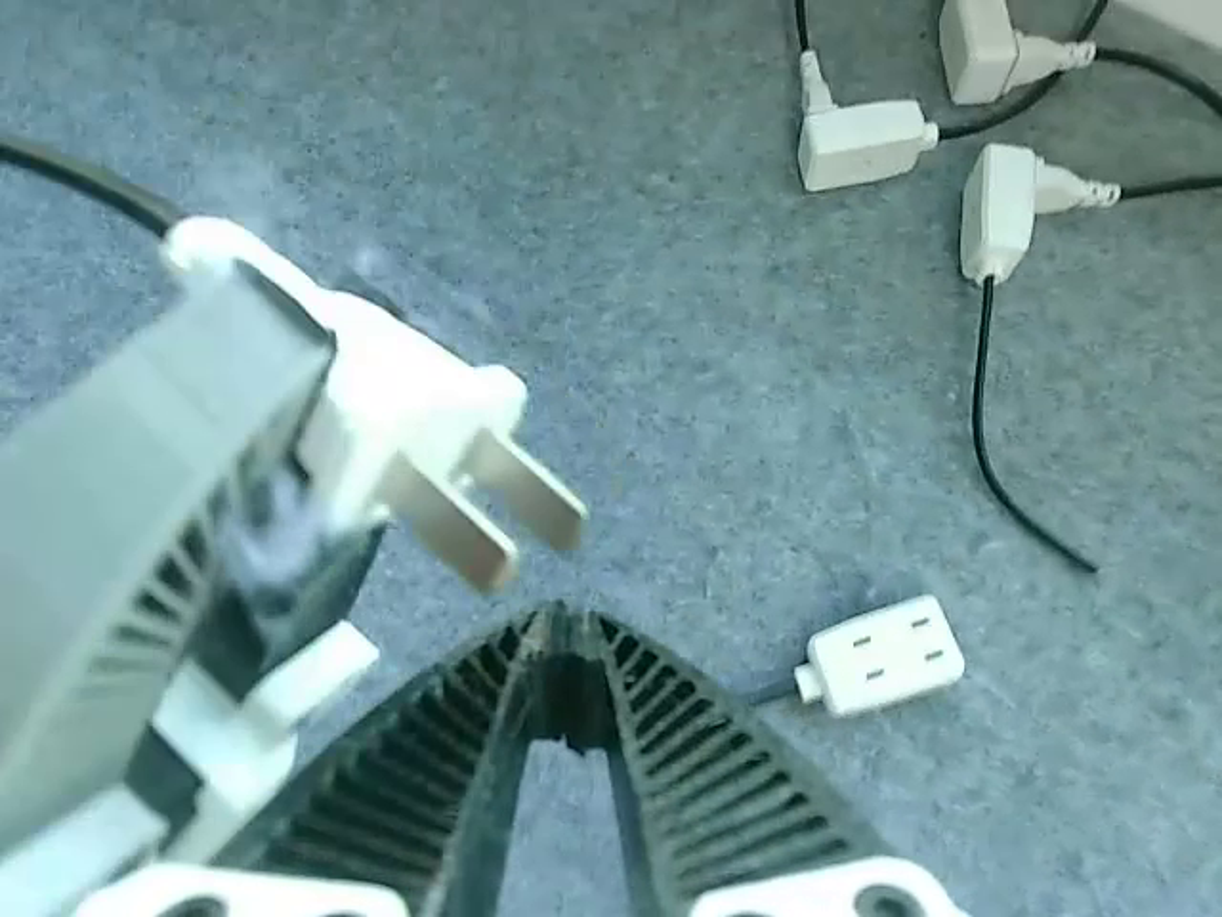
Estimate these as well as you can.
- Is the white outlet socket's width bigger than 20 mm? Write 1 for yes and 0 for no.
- 1
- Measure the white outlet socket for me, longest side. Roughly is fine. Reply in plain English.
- Along its longest axis, the white outlet socket measures 58 mm.
